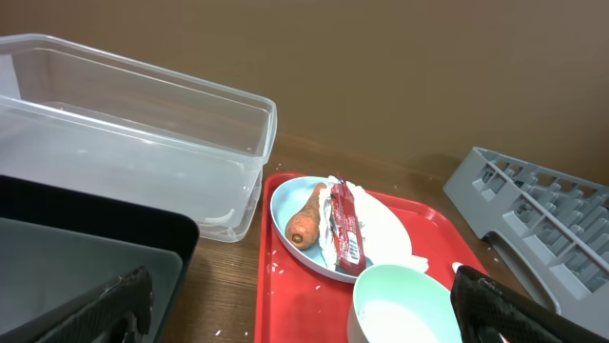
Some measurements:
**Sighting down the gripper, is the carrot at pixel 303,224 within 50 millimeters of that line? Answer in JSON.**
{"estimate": false}

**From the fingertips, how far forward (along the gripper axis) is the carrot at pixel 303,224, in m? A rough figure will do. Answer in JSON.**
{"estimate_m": 0.20}

